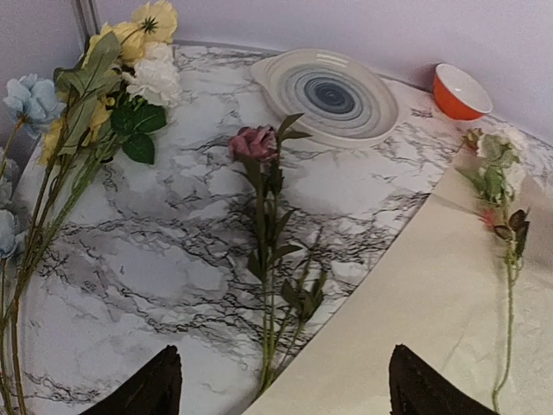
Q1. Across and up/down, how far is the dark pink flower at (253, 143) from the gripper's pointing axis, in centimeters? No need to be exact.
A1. Go 3 centimeters left and 4 centimeters up.

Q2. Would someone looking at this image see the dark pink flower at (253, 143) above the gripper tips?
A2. Yes.

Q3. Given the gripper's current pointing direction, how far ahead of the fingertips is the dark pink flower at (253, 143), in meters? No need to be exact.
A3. Approx. 0.20 meters.

